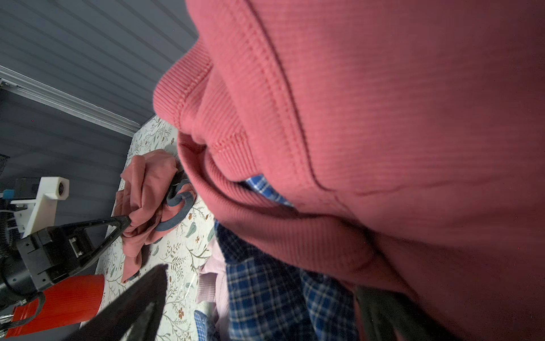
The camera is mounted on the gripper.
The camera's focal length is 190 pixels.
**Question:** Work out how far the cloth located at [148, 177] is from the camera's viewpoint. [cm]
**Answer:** 36.9 cm

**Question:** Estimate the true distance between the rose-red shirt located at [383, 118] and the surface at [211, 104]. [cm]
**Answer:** 5.9 cm

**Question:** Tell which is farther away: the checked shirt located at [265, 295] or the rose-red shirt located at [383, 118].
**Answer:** the checked shirt

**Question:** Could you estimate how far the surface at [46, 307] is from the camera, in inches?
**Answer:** 16.9 in

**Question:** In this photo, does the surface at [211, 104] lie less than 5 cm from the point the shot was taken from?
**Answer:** no

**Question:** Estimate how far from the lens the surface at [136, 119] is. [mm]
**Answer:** 781 mm

